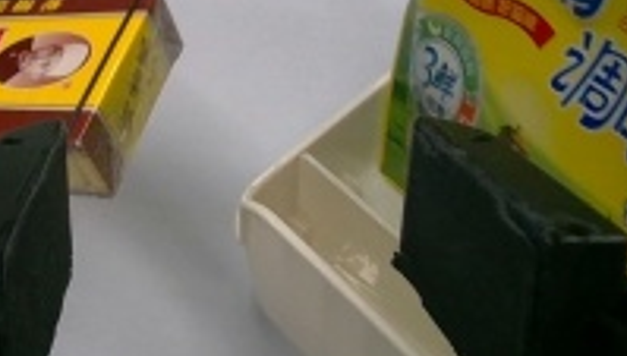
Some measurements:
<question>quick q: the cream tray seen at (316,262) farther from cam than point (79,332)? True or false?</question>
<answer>false</answer>
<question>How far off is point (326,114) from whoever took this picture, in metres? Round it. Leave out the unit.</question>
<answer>0.32</answer>
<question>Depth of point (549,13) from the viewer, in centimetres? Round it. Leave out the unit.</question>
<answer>17</answer>
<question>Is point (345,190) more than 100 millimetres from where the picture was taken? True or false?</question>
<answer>true</answer>
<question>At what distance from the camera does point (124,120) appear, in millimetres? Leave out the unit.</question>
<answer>180</answer>
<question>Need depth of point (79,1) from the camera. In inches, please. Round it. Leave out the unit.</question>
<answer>8</answer>
